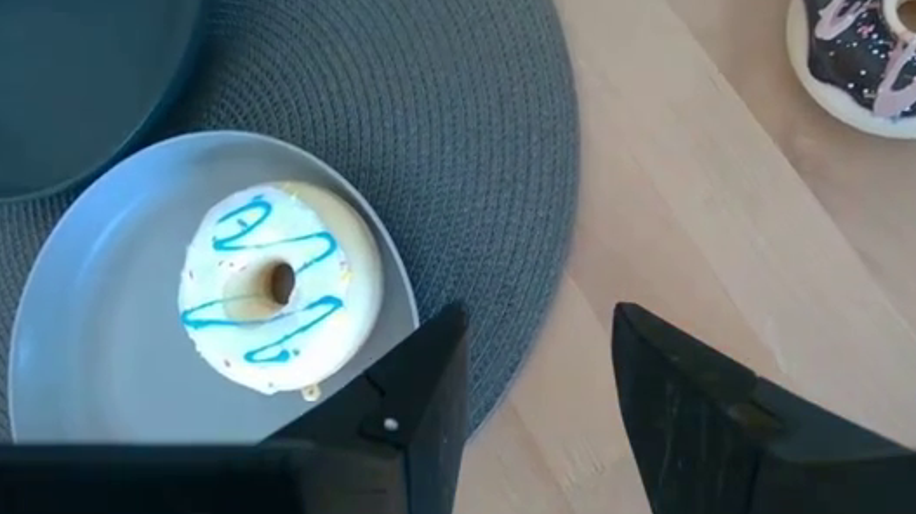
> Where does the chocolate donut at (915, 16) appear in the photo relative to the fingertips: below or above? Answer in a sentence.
In the photo, the chocolate donut at (915, 16) is above the fingertips.
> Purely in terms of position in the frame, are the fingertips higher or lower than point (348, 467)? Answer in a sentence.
In the frame, the fingertips appear higher than point (348, 467).
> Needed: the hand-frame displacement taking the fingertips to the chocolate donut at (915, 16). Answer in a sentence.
Move the gripper 141 mm right, 61 mm up and 123 mm forward.
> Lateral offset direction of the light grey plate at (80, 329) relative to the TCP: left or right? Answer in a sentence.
I'm going with left.
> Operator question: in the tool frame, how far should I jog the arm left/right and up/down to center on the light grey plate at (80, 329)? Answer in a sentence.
In gripper coordinates, pointing the fingers straight at the light grey plate at (80, 329) calls for a shift of 212 mm left and 79 mm down.
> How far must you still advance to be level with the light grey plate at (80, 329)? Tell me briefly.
142 mm ahead.
